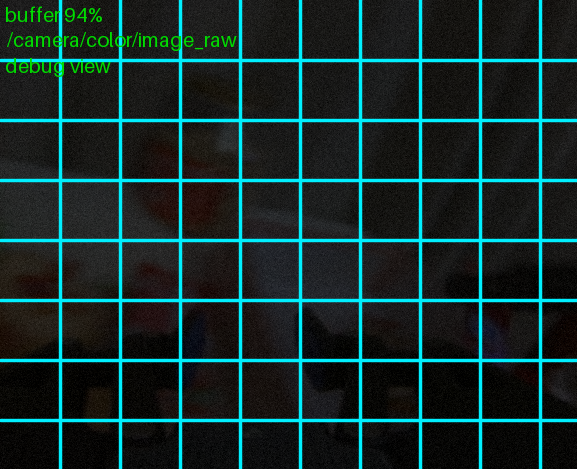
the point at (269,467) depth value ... 2.1 inches
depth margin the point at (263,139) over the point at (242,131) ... 3.1 inches
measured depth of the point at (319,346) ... 4.2 inches
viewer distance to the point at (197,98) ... 13.5 inches
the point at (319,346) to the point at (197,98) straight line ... 11.8 inches
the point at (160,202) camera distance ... 14.2 inches
